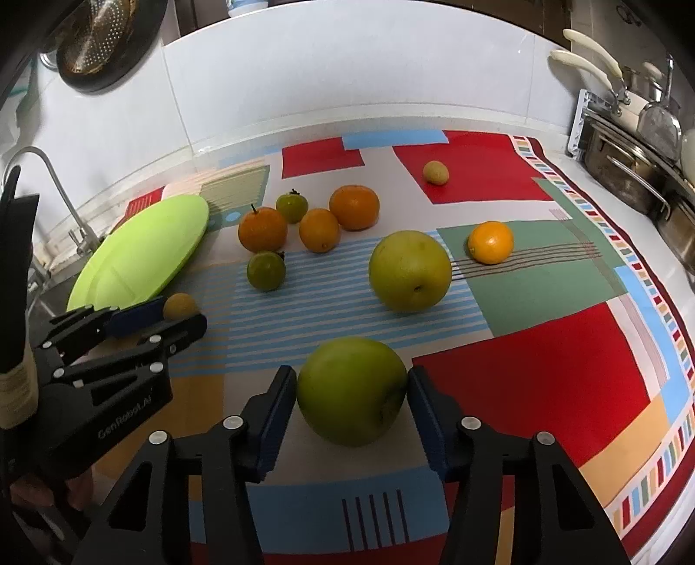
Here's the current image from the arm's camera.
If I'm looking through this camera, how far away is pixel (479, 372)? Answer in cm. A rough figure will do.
14 cm
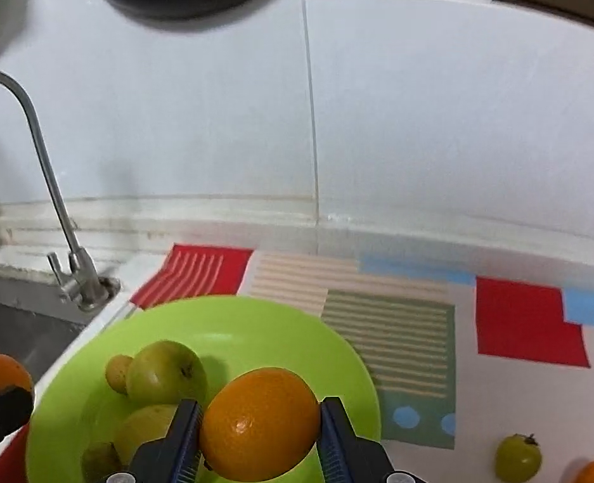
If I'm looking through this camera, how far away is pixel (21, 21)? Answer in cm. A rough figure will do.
32 cm
